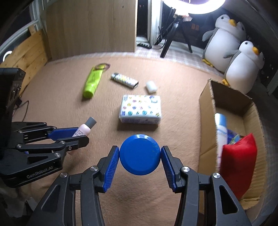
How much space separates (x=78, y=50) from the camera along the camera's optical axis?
38.3 centimetres

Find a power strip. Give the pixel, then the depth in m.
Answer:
(144, 45), 0.389 m

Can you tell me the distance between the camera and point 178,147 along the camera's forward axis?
0.184 m

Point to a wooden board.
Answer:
(90, 26)

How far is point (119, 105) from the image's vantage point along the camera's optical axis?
0.233m

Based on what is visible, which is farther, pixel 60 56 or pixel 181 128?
pixel 60 56

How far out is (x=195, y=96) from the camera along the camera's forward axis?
0.246 m

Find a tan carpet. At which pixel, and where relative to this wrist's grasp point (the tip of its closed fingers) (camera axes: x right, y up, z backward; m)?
[52,97], offset (-0.290, 0.115, -0.133)

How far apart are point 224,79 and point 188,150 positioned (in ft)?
1.039

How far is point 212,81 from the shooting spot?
0.613 ft

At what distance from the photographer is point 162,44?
1.319ft

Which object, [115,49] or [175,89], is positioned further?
[115,49]

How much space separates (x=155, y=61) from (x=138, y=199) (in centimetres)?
37.6

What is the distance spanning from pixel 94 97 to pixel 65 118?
0.092 m

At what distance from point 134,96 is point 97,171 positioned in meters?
0.167

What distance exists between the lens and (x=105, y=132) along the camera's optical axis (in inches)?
7.94

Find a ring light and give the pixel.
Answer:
(190,7)

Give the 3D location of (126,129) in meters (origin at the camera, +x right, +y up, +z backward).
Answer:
(-0.024, -0.017, -0.204)

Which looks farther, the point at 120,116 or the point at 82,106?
the point at 82,106

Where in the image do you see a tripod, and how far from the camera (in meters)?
[167,45], 0.311 meters

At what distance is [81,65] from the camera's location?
0.339 meters

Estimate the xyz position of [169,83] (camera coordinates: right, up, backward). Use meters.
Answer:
(0.078, 0.098, -0.266)
